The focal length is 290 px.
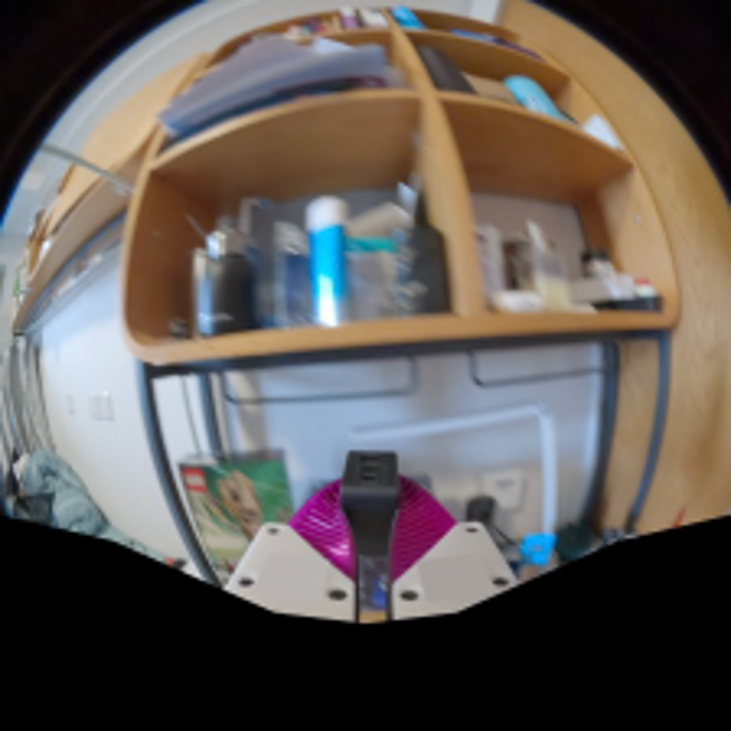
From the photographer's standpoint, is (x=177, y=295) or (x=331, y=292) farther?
(x=177, y=295)

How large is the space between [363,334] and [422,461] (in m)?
0.39

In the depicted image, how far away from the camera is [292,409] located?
55.6 centimetres

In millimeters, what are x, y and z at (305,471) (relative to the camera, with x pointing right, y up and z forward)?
(-129, -225, 562)

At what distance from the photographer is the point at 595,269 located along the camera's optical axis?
349mm

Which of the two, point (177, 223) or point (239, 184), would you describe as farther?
point (239, 184)

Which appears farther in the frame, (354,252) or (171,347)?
(354,252)

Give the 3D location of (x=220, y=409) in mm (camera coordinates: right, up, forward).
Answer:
(-319, -98, 560)

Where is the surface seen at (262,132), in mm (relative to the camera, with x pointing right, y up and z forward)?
(-139, 312, 263)

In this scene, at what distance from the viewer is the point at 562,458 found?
51.7 centimetres

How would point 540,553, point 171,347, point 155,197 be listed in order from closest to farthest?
point 171,347
point 155,197
point 540,553

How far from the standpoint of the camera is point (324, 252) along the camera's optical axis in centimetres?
27.2

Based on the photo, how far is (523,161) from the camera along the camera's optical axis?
341 mm

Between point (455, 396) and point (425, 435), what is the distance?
0.10 m

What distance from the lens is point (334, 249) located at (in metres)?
0.27

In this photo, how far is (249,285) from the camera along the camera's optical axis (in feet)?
1.02

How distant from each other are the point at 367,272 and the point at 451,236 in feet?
0.35

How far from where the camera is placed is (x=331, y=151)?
1.122ft

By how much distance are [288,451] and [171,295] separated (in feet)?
1.26

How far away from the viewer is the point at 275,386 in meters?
0.55

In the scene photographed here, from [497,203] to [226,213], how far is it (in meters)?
0.58

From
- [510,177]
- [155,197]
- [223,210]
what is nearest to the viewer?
[155,197]

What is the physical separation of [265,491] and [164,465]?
0.572 ft
